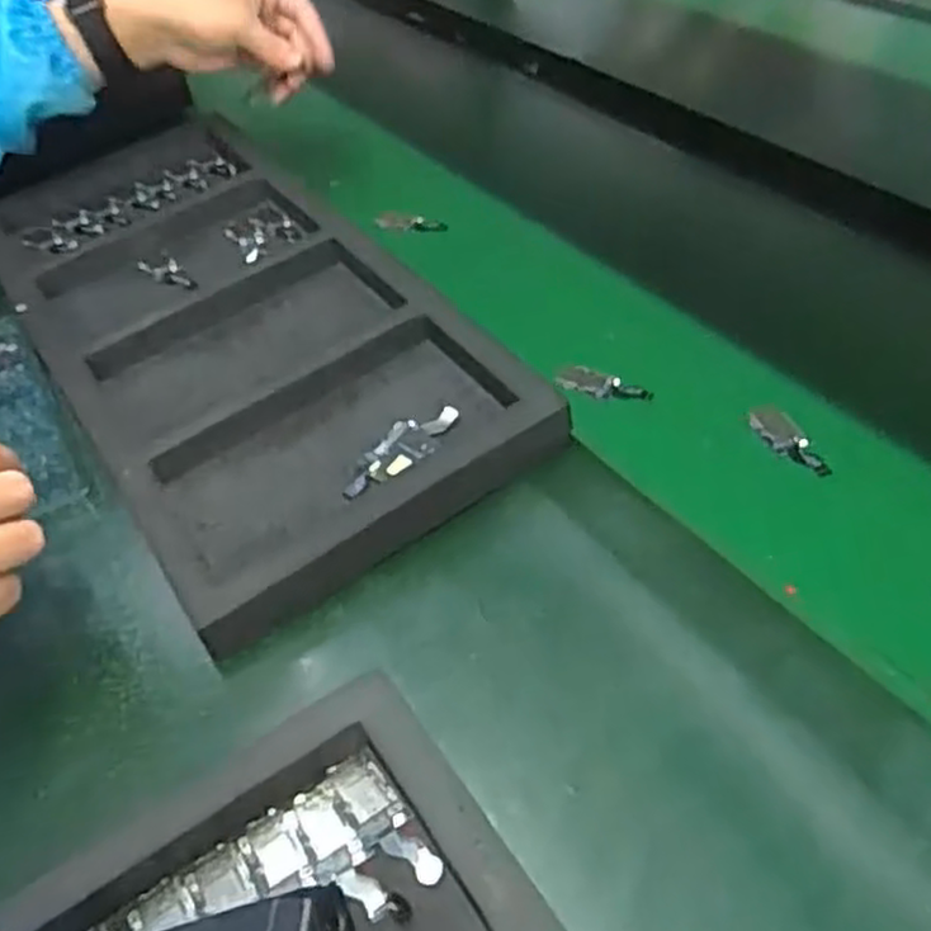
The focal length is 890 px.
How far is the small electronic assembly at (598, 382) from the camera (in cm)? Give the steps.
Opposite edges: (559, 372), (651, 399)
True span: about 5.9 cm
Apparent span = sqrt((651 - 559)^2 + (399 - 372)^2) = 96 px
Depth = focal length * true span / apparent span = 890 * 5.9 / 96 = 54.7 cm
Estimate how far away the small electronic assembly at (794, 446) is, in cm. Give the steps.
Opposite edges: (754, 408), (823, 477)
True span: about 5.4 cm
Apparent span = sqrt((823 - 754)^2 + (477 - 408)^2) = 98 px
Depth = focal length * true span / apparent span = 890 * 5.4 / 98 = 49.0 cm
